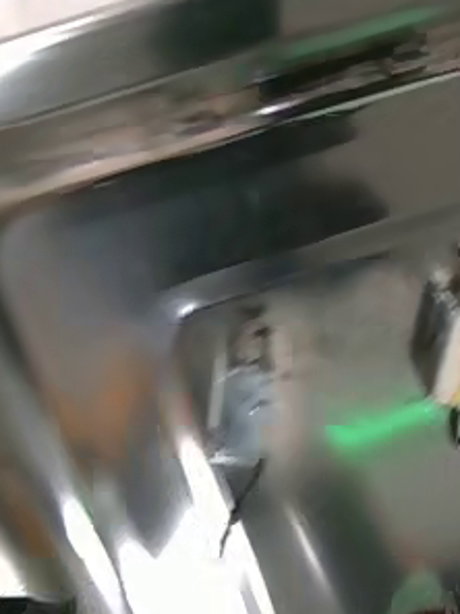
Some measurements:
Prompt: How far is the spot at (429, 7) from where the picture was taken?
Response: 11.3 cm from the camera.

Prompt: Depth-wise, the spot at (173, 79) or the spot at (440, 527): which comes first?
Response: Pretty sure it's the spot at (173, 79).

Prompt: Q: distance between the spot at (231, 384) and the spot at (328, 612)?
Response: Just about 6.4 cm.

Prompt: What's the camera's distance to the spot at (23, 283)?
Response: 15.8 cm, roughly.

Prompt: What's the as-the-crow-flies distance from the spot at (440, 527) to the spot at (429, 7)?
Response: About 11.7 cm.

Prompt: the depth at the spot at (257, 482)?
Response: Roughly 17.7 cm.

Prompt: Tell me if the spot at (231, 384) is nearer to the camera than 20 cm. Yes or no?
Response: yes

